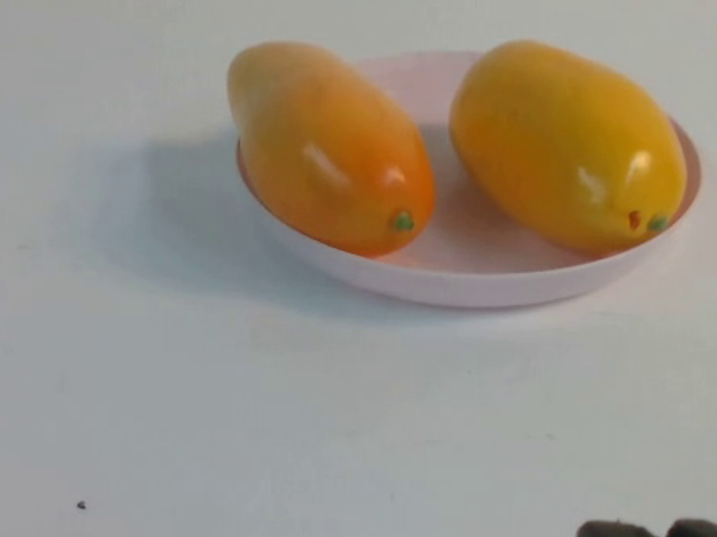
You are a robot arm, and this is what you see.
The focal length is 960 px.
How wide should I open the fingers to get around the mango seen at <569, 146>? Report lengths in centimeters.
7 cm.
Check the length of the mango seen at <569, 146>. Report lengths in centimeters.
10 cm.
